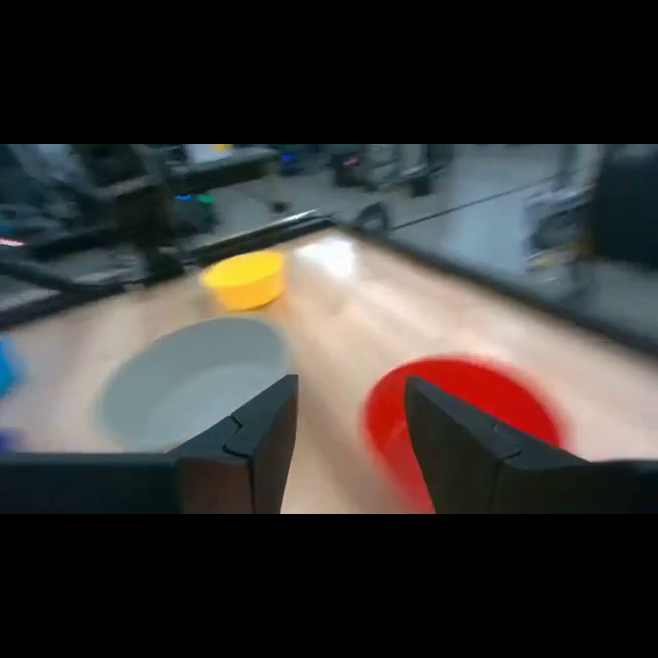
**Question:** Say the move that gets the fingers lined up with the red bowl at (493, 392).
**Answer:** Right by 11 cm, down by 7 cm

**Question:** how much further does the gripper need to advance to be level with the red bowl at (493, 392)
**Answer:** 12 cm

